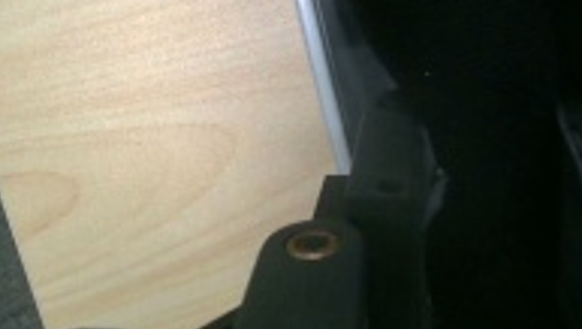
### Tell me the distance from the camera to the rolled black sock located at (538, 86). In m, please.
0.087

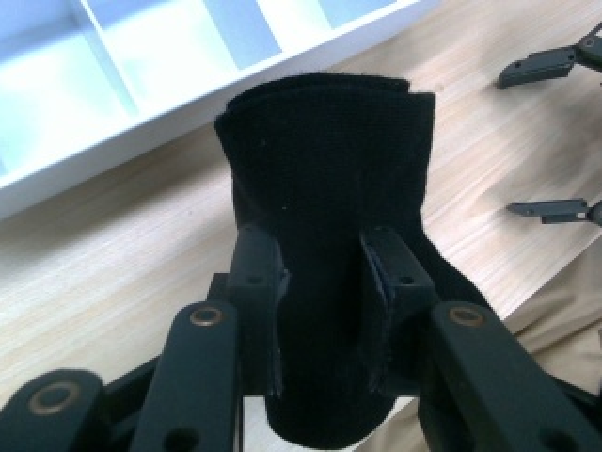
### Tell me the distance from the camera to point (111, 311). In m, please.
0.190

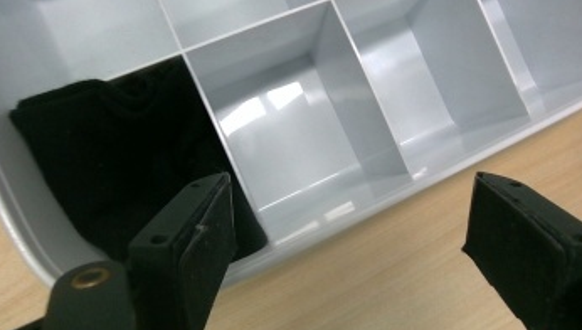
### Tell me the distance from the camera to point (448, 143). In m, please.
0.176

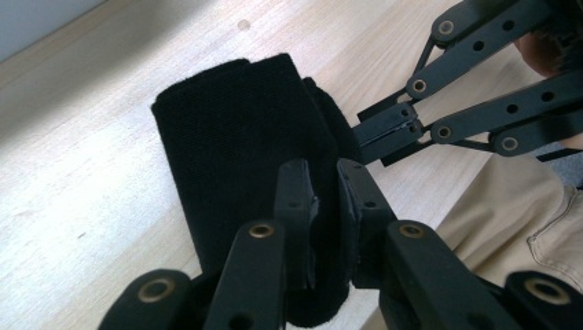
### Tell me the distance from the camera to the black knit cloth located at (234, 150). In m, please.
0.100

